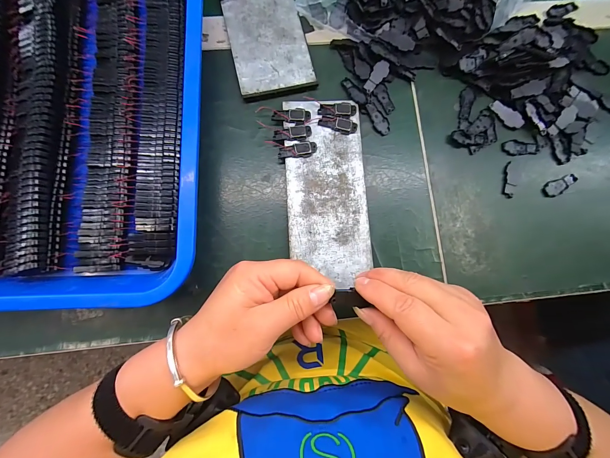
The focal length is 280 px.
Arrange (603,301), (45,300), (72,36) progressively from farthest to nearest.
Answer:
(603,301), (72,36), (45,300)

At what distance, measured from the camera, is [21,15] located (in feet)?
0.89

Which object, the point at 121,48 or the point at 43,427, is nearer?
the point at 43,427

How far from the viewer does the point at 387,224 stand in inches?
11.09

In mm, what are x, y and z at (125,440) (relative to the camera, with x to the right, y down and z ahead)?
(-124, 146, 192)

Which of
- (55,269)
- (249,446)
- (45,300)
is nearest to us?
(249,446)

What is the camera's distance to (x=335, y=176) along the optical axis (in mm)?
279

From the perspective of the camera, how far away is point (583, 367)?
523 millimetres

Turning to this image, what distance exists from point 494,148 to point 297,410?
0.32 metres

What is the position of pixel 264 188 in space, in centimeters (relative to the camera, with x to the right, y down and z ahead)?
(-4.2, -4.1, 28.1)

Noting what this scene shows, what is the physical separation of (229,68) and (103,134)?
0.14m

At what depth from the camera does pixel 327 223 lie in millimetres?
270

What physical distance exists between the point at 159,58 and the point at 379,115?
23.1 centimetres

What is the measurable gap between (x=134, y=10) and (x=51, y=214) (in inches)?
8.74

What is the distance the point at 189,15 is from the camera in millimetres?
254

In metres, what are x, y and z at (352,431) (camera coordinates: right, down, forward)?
(0.034, 0.148, 0.202)

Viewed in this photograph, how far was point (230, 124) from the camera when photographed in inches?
11.40

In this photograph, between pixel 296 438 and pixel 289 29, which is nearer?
pixel 296 438

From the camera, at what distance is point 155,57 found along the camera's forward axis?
0.906 ft

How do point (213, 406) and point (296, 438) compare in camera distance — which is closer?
point (296, 438)

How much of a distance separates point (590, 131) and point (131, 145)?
1.592 ft

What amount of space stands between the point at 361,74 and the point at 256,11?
0.443 ft

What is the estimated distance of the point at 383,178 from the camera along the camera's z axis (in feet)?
0.95
